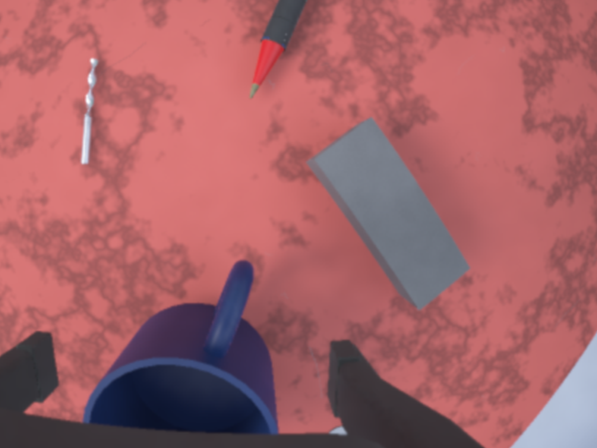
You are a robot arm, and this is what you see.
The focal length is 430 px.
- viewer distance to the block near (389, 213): 0.200 m
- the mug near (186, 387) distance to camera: 0.227 m
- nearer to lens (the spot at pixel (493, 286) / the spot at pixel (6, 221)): The spot at pixel (6, 221)
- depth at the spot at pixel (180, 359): 0.152 m
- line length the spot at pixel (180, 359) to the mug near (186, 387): 0.088 m
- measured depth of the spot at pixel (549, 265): 0.248 m
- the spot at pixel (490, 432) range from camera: 0.257 m
